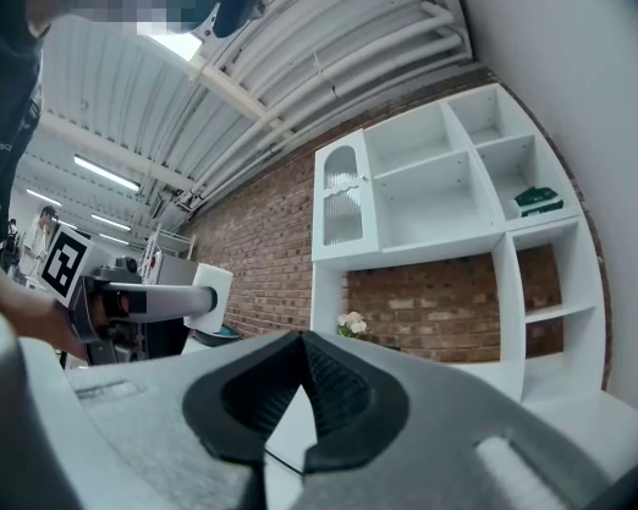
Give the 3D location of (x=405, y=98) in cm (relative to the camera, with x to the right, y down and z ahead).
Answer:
(71.5, -121.0, 110.0)

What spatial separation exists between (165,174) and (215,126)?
1432mm

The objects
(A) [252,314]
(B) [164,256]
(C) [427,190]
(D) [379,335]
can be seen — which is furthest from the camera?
(B) [164,256]

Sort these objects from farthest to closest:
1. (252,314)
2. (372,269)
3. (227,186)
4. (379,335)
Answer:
(227,186), (252,314), (372,269), (379,335)

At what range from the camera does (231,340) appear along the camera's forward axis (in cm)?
113.6

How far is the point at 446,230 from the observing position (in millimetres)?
751

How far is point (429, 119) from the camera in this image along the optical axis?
0.72m

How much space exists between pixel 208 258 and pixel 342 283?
2067mm

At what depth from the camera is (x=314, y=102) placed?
123.2 centimetres

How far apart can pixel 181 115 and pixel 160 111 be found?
0.28m

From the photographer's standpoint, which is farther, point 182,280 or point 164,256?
point 182,280

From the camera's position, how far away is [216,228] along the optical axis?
2.37m

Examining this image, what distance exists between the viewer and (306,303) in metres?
1.21

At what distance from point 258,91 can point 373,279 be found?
2.00m

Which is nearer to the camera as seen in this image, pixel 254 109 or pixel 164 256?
pixel 254 109

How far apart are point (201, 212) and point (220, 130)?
71.82 inches

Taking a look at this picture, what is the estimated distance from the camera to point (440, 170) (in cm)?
65.8

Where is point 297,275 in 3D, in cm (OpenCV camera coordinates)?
(-15.1, 14.9, 130.5)

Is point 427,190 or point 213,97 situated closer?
point 427,190

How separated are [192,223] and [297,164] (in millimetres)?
2884

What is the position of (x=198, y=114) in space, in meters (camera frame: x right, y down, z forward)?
(-1.382, -1.616, 1.510)

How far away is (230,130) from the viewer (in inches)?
70.46

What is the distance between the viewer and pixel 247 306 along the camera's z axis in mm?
1552
